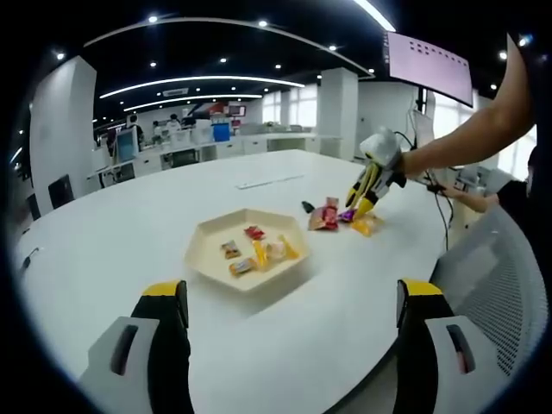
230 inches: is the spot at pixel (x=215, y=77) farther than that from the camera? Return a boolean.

false

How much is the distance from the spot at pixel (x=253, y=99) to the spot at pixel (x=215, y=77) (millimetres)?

about 2115 millimetres

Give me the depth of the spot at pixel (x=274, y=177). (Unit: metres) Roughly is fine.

about 0.73 metres

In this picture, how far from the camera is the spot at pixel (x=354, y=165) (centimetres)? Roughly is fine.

about 101 centimetres

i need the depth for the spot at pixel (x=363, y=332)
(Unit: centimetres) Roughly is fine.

about 17 centimetres

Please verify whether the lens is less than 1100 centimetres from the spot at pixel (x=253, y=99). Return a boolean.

true

